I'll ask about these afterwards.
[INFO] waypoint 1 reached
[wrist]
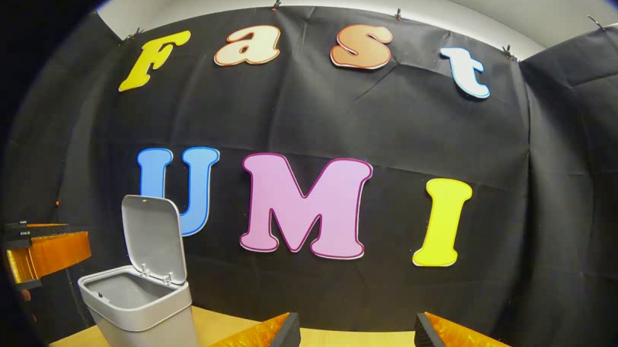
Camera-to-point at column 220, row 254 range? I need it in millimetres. Approximately 654 millimetres.
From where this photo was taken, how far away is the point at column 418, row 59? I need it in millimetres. Approximately 655 millimetres.
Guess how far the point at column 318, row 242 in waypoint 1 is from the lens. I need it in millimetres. Approximately 617 millimetres.
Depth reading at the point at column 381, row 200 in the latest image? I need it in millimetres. Approximately 612 millimetres.
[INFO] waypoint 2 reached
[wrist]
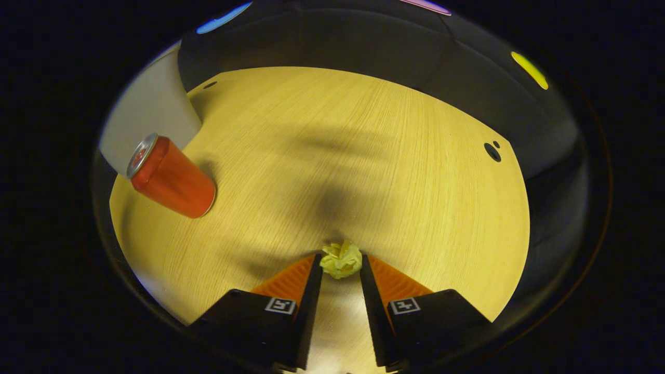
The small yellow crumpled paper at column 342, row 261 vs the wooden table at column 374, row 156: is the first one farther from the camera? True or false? False.
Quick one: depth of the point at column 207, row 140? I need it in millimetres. Approximately 191 millimetres.
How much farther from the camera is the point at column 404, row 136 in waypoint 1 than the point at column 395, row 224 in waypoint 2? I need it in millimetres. 468 millimetres.
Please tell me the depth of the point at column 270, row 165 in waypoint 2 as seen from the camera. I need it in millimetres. Approximately 177 millimetres.
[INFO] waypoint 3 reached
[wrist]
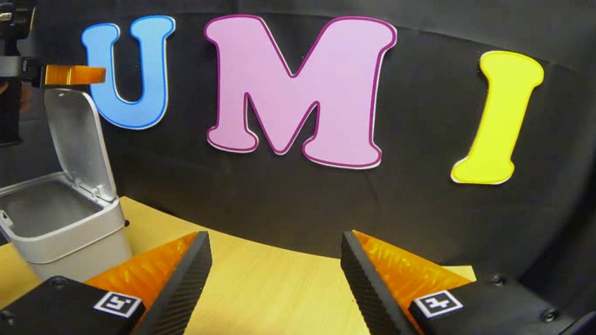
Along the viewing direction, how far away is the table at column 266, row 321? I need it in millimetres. Approximately 453 millimetres.
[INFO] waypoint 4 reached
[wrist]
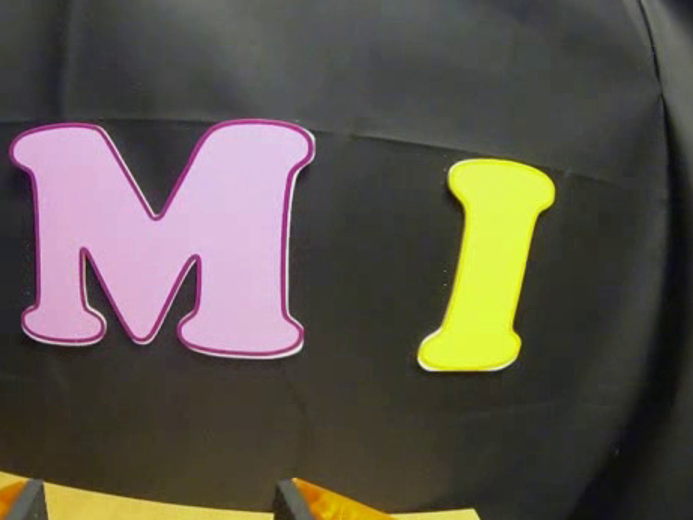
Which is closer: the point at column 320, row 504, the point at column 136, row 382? The point at column 320, row 504.
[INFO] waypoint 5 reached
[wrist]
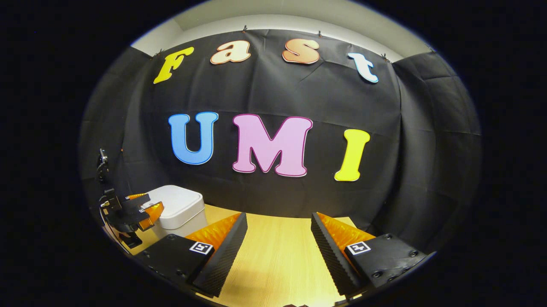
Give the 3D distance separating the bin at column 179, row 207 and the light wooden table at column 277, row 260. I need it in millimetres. Approximately 405 millimetres.
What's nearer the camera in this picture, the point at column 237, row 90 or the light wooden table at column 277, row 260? The light wooden table at column 277, row 260.
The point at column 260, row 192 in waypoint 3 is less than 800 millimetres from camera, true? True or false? True.
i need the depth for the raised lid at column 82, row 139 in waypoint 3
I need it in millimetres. Approximately 319 millimetres.
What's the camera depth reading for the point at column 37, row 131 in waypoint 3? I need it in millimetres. Approximately 549 millimetres.
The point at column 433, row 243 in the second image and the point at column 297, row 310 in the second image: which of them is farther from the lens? The point at column 433, row 243 in the second image.
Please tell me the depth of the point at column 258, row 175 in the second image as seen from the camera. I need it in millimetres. Approximately 170 millimetres.
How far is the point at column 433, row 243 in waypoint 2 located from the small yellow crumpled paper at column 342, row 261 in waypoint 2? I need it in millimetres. Approximately 103 millimetres.
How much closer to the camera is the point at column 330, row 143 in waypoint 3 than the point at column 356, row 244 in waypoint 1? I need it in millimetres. 116 millimetres.
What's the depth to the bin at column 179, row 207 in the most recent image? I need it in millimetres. Approximately 283 millimetres.
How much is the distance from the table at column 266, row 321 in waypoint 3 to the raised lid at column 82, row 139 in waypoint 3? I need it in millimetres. Approximately 482 millimetres.
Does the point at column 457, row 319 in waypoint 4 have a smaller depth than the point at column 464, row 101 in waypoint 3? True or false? False.
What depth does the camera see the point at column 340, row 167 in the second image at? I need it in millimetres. Approximately 182 millimetres.
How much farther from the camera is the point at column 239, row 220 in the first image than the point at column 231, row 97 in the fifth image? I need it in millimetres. 111 millimetres.
